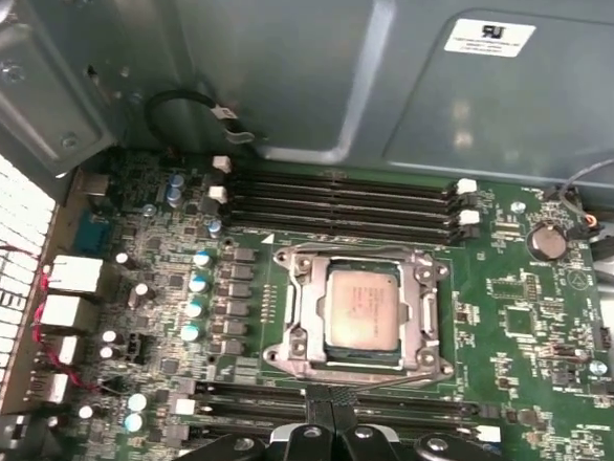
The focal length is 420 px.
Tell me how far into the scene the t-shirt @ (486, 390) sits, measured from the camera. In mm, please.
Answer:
No t-shirt in view, so I can't say.
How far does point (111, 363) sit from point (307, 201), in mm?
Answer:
141 millimeters.
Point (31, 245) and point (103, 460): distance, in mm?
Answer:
110 millimeters.
